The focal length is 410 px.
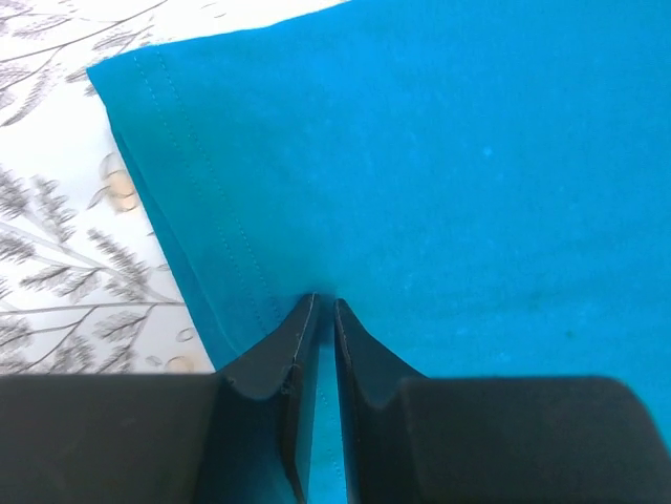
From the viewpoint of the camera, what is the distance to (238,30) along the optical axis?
0.421 ft

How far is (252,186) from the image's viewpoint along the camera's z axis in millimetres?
139

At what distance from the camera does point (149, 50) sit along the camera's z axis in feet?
0.419

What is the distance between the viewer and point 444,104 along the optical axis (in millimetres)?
137

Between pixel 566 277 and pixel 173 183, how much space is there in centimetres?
14.7

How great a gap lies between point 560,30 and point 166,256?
0.153 metres

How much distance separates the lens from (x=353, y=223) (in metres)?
0.144

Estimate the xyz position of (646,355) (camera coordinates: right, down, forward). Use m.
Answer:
(0.129, 0.040, 0.165)

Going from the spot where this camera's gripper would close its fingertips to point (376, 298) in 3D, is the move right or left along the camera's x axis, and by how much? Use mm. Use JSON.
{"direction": "right", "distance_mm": 20}

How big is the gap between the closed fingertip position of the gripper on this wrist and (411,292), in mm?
33

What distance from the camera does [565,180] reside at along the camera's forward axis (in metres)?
0.146

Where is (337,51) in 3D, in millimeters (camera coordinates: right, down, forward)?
(3, -65, 131)

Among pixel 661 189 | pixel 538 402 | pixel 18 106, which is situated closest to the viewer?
pixel 538 402

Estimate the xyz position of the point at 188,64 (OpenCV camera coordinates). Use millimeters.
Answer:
(-44, -60, 129)

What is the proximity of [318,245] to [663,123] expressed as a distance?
0.424 ft

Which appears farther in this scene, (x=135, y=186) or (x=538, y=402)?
(x=135, y=186)

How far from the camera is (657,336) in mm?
163

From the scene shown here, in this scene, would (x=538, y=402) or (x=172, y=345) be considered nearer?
(x=538, y=402)

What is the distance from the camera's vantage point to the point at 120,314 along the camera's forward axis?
0.481ft

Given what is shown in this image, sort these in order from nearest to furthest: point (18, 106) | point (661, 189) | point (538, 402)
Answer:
point (538, 402) → point (18, 106) → point (661, 189)

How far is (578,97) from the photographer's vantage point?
13.9 centimetres

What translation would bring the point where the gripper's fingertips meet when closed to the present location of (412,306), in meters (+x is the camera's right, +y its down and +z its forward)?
(0.033, 0.001, 0.004)

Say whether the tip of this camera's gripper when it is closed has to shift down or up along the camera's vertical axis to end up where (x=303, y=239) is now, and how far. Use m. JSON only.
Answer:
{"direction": "up", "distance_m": 0.024}

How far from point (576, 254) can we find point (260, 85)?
12.9 centimetres

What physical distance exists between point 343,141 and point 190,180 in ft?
0.173

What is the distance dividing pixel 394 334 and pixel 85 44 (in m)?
0.141
